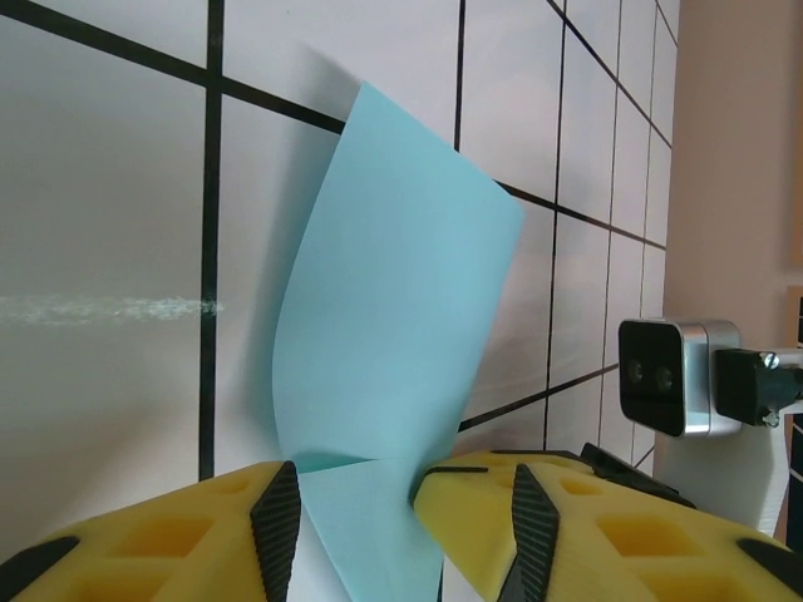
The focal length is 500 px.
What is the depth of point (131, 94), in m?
0.096
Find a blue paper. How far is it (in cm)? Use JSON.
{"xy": [405, 253], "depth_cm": 16.7}
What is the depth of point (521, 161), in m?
0.232
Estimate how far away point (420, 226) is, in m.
0.172
